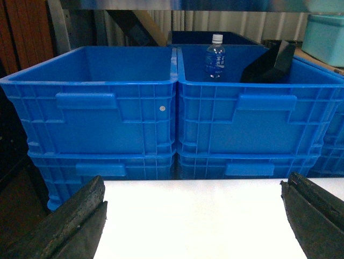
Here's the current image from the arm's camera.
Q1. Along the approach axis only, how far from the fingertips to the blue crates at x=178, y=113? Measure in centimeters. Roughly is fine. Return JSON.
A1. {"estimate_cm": 33}

